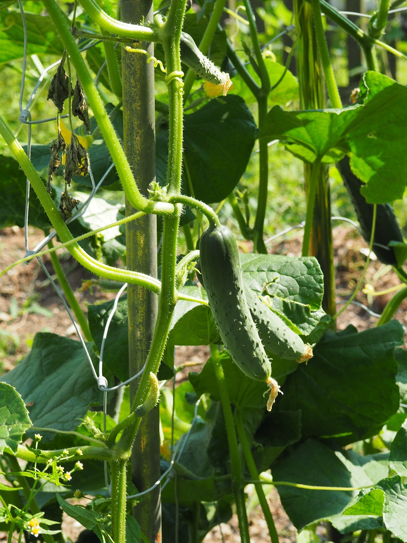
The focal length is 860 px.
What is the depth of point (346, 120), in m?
0.799
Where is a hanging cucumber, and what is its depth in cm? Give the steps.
Location: (232, 302)
Endpoints: (209, 228), (257, 380)
Size in the image = √((257 − 209)² + (380 − 228)²) = 159 px
True size ≈ 11.0 cm
Depth = focal length × true size / size in the image = 860 × 11.0 / 159 = 59.5 cm
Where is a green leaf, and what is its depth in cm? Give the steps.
Location: (347, 384)
Endpoints: (302, 428), (402, 329)
Size in the image = √((402 − 302)² + (428 − 329)²) = 141 px
True size ≈ 13.7 cm
Depth = focal length × true size / size in the image = 860 × 13.7 / 141 = 83.6 cm
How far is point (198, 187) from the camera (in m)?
0.803
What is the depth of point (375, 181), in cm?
86.1
